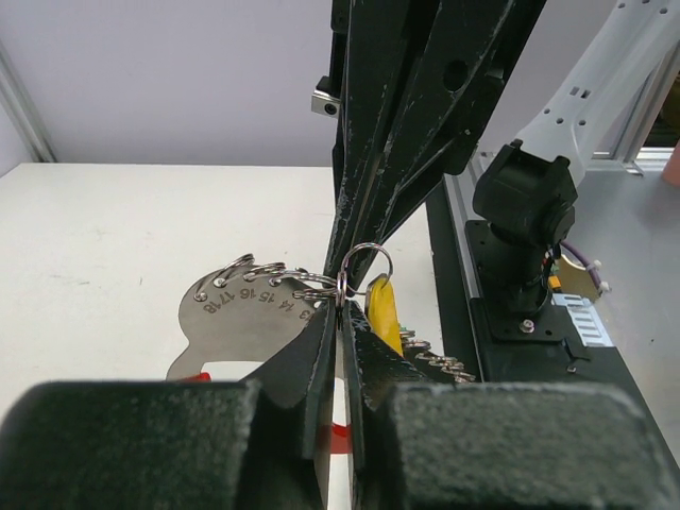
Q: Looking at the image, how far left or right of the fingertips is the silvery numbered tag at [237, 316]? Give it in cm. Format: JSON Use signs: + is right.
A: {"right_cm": -3}
